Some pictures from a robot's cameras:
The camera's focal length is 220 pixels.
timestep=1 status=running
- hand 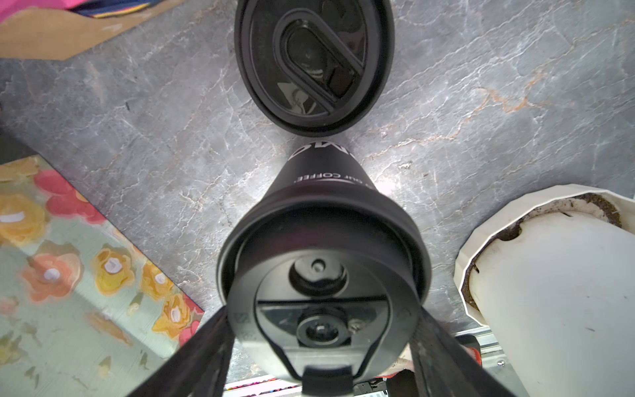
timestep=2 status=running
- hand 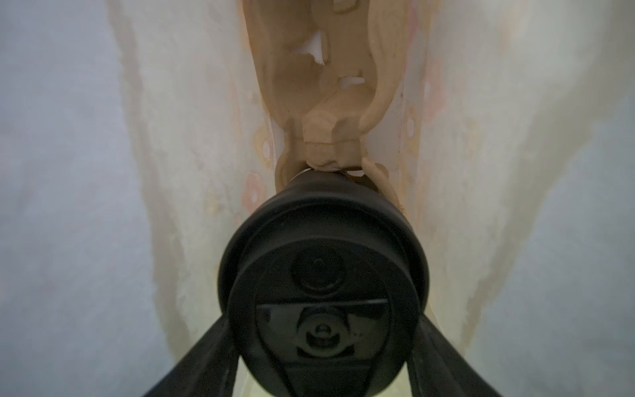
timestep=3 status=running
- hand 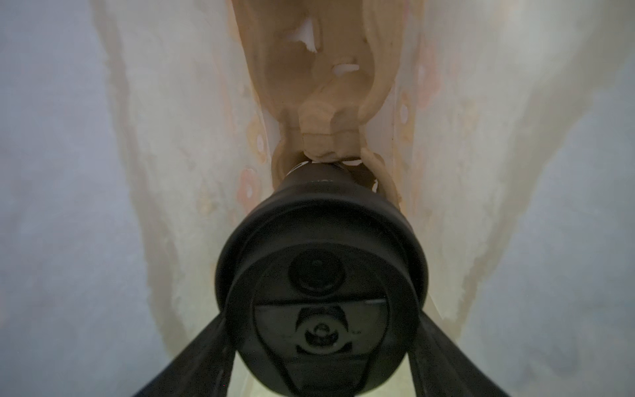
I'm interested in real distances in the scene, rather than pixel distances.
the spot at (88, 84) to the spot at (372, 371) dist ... 26cm
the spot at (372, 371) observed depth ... 8cm
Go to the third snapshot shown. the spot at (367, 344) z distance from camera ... 8cm
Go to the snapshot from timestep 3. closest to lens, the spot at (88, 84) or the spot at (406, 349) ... The spot at (406, 349)
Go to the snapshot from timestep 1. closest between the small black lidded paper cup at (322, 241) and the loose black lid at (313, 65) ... The small black lidded paper cup
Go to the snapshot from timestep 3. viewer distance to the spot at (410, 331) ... 8cm
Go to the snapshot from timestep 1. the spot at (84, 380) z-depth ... 16cm
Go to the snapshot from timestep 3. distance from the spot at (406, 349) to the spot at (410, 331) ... 1cm
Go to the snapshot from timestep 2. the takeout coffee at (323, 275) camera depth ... 7cm
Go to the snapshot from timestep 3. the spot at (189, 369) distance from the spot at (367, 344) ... 5cm
